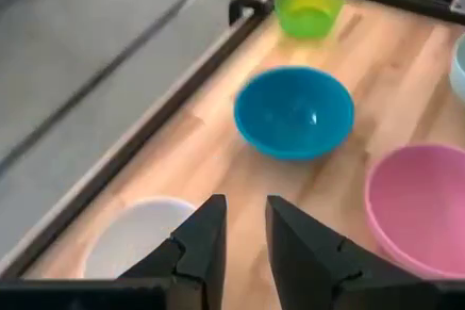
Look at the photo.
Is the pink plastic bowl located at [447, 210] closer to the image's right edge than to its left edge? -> yes
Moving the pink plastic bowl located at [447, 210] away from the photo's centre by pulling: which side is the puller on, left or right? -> right
